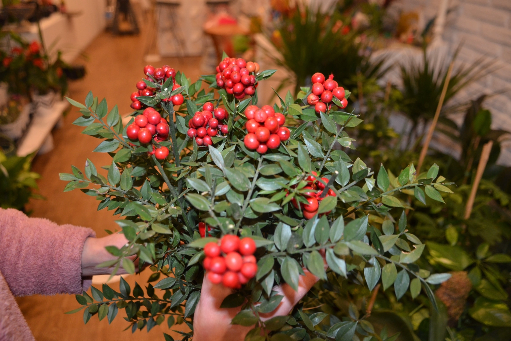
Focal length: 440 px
### What width must the gripper clear to close on the red berry cluster at (230, 261)? Give it in cm. Digits only.
6.1

### From the camera, how far is the red berry cluster at (230, 261)? Give it in cm. Digits only.
49.3

### Let me know the depth of the green leaf at (372, 273). Give it in cm. Digits only.
62.4

### distance from the red berry cluster at (230, 261) to the green leaf at (372, 273)? Give it in cm. Digits only.
23.8

